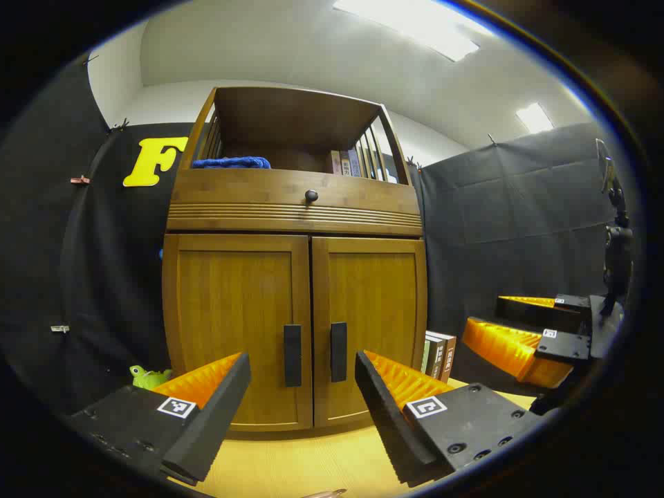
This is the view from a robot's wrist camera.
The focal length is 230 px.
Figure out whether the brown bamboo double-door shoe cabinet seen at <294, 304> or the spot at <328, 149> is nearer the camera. The brown bamboo double-door shoe cabinet seen at <294, 304>.
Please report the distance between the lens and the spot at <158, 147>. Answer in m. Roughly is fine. 0.72 metres.
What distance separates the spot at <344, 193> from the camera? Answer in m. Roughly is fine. 0.47 metres.
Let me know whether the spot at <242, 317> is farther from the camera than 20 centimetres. Yes.
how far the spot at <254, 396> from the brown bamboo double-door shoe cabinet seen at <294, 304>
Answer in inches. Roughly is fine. 9 inches.
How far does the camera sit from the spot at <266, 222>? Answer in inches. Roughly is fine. 16 inches.
